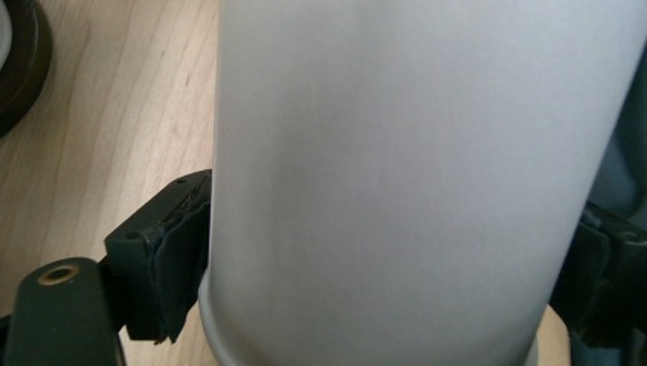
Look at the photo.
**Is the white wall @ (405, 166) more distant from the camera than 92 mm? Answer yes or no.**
No.

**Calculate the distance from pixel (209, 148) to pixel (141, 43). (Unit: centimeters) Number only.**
6.1

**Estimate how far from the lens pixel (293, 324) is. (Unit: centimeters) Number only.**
6.4

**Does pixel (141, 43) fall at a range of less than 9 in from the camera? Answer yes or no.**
Yes.

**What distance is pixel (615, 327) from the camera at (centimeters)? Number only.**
6.5

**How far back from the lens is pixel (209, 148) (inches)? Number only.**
5.9

